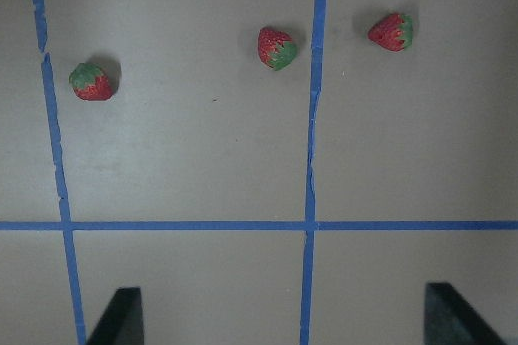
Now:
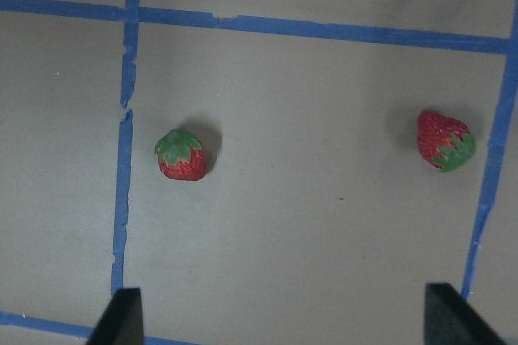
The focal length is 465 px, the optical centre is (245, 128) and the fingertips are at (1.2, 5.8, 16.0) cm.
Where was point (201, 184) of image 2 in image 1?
[110, 102]
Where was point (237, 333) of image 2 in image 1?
[155, 209]
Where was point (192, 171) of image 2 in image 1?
[99, 92]
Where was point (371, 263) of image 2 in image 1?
[242, 144]
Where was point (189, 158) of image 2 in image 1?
[94, 83]
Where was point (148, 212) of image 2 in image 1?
[75, 129]
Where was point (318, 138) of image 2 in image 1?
[191, 57]
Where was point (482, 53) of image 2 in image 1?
out of view
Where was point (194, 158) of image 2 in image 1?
[99, 82]
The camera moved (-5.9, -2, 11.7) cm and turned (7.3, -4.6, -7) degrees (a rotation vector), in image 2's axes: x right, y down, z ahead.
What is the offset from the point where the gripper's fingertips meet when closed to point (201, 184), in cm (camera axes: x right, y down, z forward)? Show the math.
Match in image 1: (110, 102)
Lens distortion: small
Without the rotation = (110, 102) rotated by (-7.3, 4.6, 7) degrees = (150, 147)
Disparity in x = 150 - 201 = -51 px
Pixels from centre = 150 - 245 = -95 px
Depth = (focal length * move right - pixels from centre * move ahead) / disparity = (465 * (-5.9) - (-95) * 11.7) / (-51) = (-2743.5 - (-1111.5)) / (-51) = -1632 / (-51) = 32.0 cm
Right of the camera = (x - centre x) * depth / focal length = (201 - 245) * 32.0 / 465 = -3.0 cm
Down from the camera = (y - centre y) * depth / focal length = (184 - 128) * 32.0 / 465 = 3.9 cm
Offset = (right, down, depth) - fingertips = (-3.0, 3.9, 32.0) - (1.2, 5.8, 16.0) = (-4.2, -1.9, 16.0) cm
Between the fingers? no
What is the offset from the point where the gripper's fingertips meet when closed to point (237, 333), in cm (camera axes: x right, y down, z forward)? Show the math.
Match in image 1: (155, 209)
Lens distortion: small
Without the rotation = (155, 209) rotated by (-7.3, 4.6, 7) degrees = (178, 260)
Disparity in y = 260 - 333 = -73 px
Pixels from centre = 260 - 128 = 132 px
Depth = (focal length * move down - pixels from centre * move ahead) / disparity = (465 * (-2) - 132 * 11.7) / (-73) = (-930 - 1544.4) / (-73) = -2474.4 / (-73) = 33.9 cm
Right of the camera = (x - centre x) * depth / focal length = (237 - 245) * 33.9 / 465 = -0.6 cm
Down from the camera = (y - centre y) * depth / focal length = (333 - 128) * 33.9 / 465 = 14.9 cm
Offset = (right, down, depth) - fingertips = (-0.6, 14.9, 33.9) - (1.2, 5.8, 16.0) = (-1.8, 9.1, 17.9) cm
Between the fingers? no
